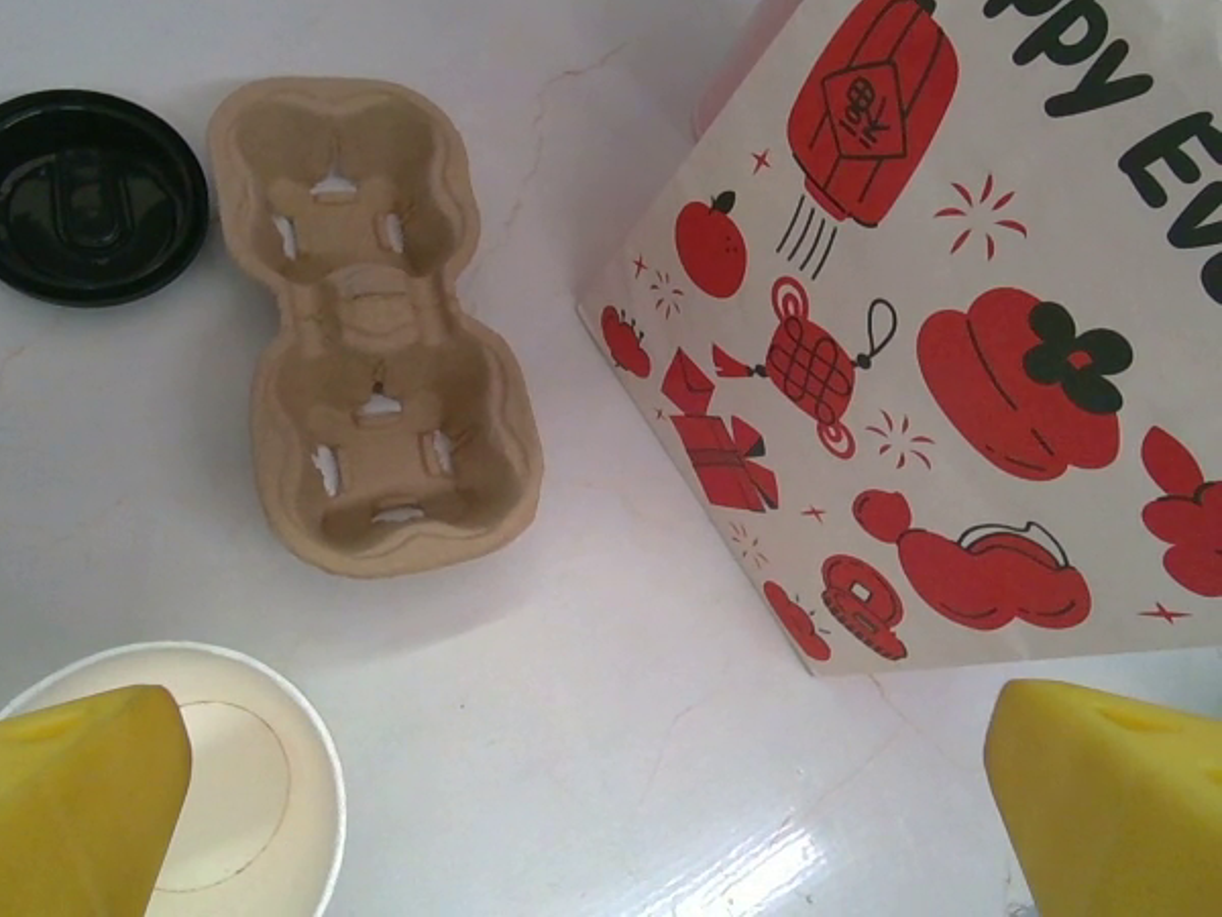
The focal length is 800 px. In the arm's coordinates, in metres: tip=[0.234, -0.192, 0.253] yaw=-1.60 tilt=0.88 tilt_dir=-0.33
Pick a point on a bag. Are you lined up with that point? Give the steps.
Bag: at (925, 345)
Where the gripper would land if lowered straight down: (376, 740)
Gap right in the picture ~ 0.137 m
Gap up in the picture ~ 0.110 m
Picture right, in the arm's axes = (cos(yaw), sin(yaw)) = (cos(-1.60), sin(-1.60)) = (-0.029, -1.000)
Picture up, in the arm's axes = (-sin(yaw), cos(yaw)) = (1.000, -0.029)
Move = gap right * picture right + gap up * picture up = 0.137 * (-0.029, -1.000) + 0.110 * (1.000, -0.029) = (0.106, -0.140) m
New position = tip + move = (0.234, -0.192) + (0.106, -0.140) = (0.340, -0.332) m
Distance to move = sqrt(0.106**2 + (-0.140)**2) = 0.176 m
Lined up (within 0.02 m)? 0.176 >= 0.02, so no
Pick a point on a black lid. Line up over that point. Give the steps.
Black lid: at (74, 192)
Where the gripper would land if lowered straight down: (376, 740)
Gap right in the picture ~ -0.141 m
Gap up in the picture ~ 0.209 m
Picture right, in the arm's axes = (cos(yaw), sin(yaw)) = (cos(-1.60), sin(-1.60)) = (-0.029, -1.000)
Picture up, in the arm's axes = (-sin(yaw), cos(yaw)) = (1.000, -0.029)
Move = gap right * picture right + gap up * picture up = -0.141 * (-0.029, -1.000) + 0.209 * (1.000, -0.029) = (0.213, 0.135) m
New position = tip + move = (0.234, -0.192) + (0.213, 0.135) = (0.447, -0.057) m
Distance to move = sqrt(0.213**2 + 0.135**2) = 0.252 m
Lined up already (within 0.02 m)? 0.252 >= 0.02, so no
